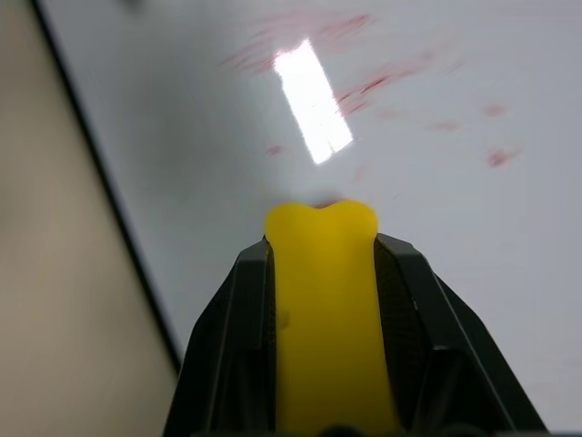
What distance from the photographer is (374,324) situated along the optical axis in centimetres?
8.3

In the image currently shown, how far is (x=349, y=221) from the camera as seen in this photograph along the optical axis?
0.096 m

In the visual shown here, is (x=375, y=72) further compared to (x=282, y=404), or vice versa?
(x=375, y=72)

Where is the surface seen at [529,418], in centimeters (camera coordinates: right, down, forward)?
(3.7, 3.0, 5.4)

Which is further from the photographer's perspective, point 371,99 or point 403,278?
point 371,99

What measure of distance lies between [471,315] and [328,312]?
31 millimetres

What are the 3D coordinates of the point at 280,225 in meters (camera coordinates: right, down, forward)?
(-0.002, 0.002, 0.094)

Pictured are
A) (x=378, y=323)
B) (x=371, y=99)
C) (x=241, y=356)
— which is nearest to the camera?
(x=241, y=356)

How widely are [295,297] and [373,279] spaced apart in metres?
0.020

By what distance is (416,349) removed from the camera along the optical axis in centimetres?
6.4

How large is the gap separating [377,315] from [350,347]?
10 mm

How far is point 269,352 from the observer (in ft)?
0.215

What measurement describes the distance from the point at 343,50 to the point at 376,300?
0.320 ft

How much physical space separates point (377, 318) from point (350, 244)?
2.0 cm

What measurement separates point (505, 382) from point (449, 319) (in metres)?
0.013

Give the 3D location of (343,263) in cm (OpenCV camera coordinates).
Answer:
(1.4, 1.1, 9.1)

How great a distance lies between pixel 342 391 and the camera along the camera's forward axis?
0.077m

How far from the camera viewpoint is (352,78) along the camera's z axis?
0.136 meters

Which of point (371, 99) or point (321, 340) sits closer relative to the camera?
point (321, 340)

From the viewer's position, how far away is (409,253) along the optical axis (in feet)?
0.264

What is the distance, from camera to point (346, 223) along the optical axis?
9.5 cm

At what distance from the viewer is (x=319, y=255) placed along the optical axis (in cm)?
9.2

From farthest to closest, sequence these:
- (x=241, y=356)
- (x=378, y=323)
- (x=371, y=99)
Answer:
(x=371, y=99), (x=378, y=323), (x=241, y=356)
